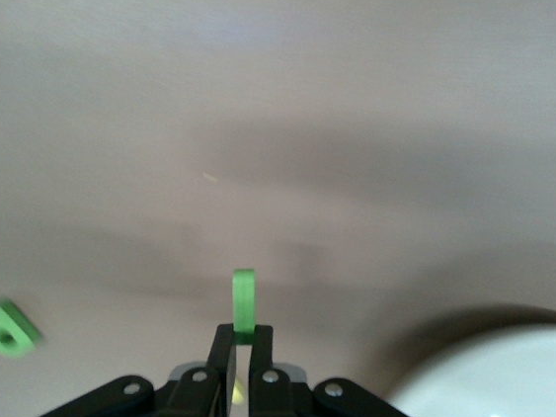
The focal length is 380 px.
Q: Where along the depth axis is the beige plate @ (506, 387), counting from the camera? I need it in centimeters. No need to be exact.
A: The beige plate @ (506, 387) sits about 23 centimeters away.
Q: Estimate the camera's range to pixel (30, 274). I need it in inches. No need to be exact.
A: It's roughly 8 inches from the lens.
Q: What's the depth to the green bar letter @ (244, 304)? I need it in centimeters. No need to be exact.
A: It's 15 centimeters away.
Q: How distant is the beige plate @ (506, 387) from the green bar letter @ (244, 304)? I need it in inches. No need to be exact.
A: Somewhere around 7 inches.
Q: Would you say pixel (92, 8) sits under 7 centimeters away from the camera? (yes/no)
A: No
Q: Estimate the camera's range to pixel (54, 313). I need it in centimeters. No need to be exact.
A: Its depth is about 22 centimeters.
